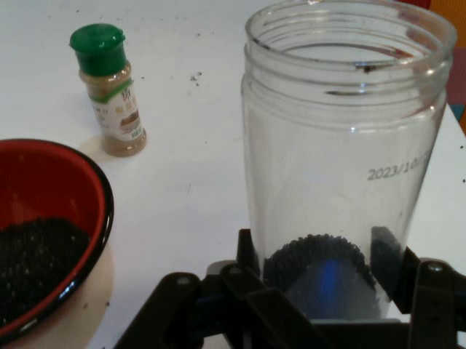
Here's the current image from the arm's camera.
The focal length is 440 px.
Suppose a calibration error shifted a marker from the jar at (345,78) to the small spice bottle at (96,43). In which direction is the shift, left or right?
left
If the photo were cut vertically halfway between the jar and the small spice bottle at (96,43), would the small spice bottle at (96,43) be on the left or right piece?
left
Suppose both were swapped for identical balls at the same spots. Which ball would appear larger, the jar or the small spice bottle at (96,43)?
the jar
Suppose scene points in front of the lens get negative z values. Which object's z is the minimum of the two, the jar or the small spice bottle at (96,43)?
the small spice bottle
